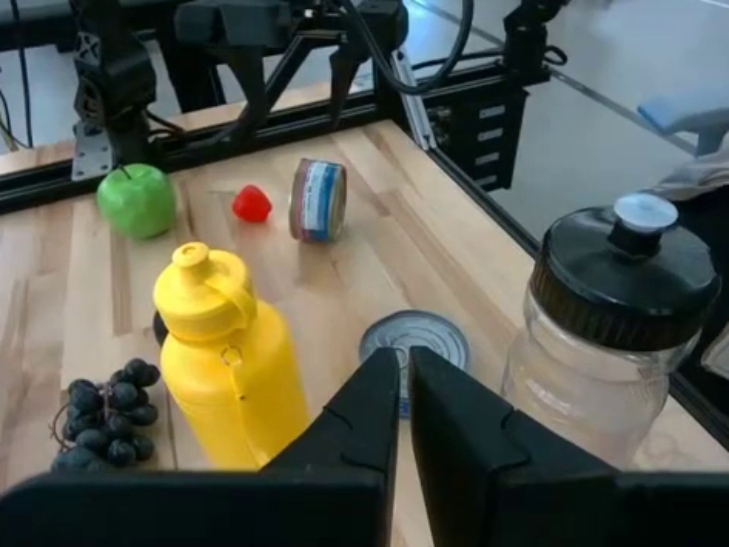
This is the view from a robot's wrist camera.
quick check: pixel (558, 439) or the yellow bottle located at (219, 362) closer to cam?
pixel (558, 439)

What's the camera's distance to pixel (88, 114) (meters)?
0.603

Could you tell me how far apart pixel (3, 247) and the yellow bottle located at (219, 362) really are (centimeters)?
47.7

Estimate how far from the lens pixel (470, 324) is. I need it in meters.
0.444

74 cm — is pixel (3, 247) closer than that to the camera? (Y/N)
Y

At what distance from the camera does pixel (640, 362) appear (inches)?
7.7

